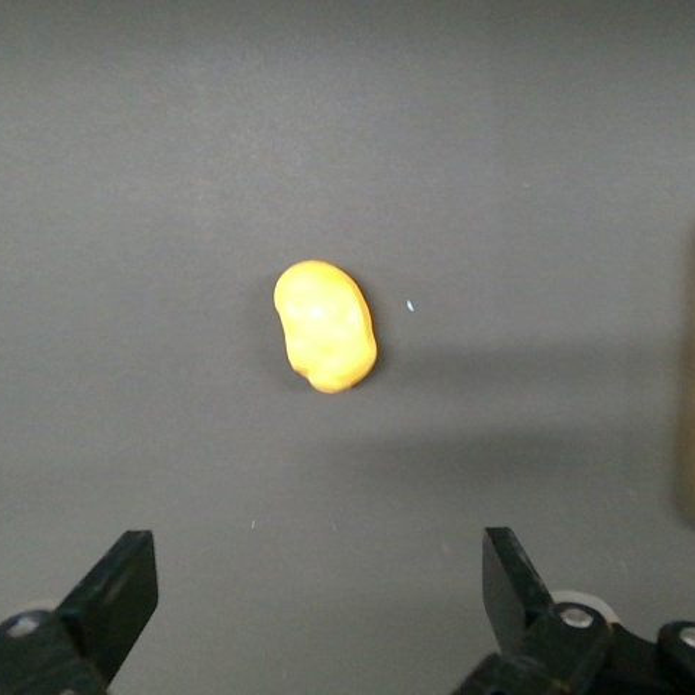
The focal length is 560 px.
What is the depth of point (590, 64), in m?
0.382
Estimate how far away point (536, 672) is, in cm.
8.4
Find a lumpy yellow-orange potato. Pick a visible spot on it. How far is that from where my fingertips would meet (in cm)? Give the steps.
Where the fingertips would meet: pixel (321, 565), depth ≈ 16.4 cm
Lumpy yellow-orange potato: pixel (330, 343), depth ≈ 37.8 cm
Forward = object depth − fingertip depth = 37.8 − 16.4 = 21.4 cm
Right of the fingertips ≈ -0.7 cm
Down from the fingertips ≈ -6.9 cm
Distance = √(forward² + right² + down²) = √(21.4² + (-0.7)² + (-6.9)²) = 22.5 cm
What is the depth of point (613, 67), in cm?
38.2
